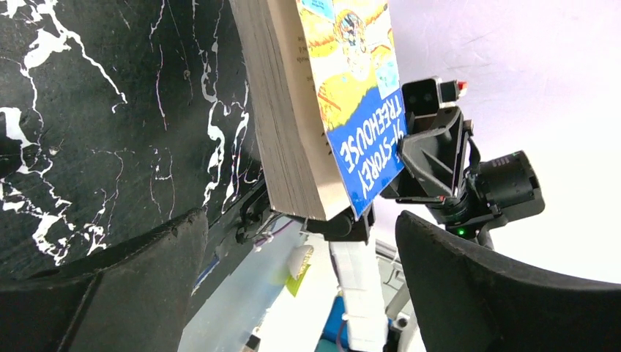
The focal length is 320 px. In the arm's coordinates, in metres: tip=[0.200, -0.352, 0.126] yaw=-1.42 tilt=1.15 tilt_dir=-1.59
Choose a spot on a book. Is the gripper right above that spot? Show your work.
Book: pixel (318, 43)
Where the gripper would land: (114, 138)
Gap right in the picture ≈ 0.080 m
Gap up in the picture ≈ 0.032 m
Picture right, in the arm's axes = (cos(yaw), sin(yaw)) = (cos(-1.42), sin(-1.42)) = (0.150, -0.989)
Picture up, in the arm's axes = (-sin(yaw), cos(yaw)) = (0.989, 0.150)
Move = gap right · picture right + gap up · picture up = 0.080 · (0.150, -0.989) + 0.032 · (0.989, 0.150) = (0.044, -0.074) m
Goal = tip + move = (0.200, -0.352) + (0.044, -0.074) = (0.244, -0.426) m
Length of the move = √(0.044² + (-0.074)²) = 0.086 m
Lined up (within 0.02 m)? 0.086 ≥ 0.02, so no
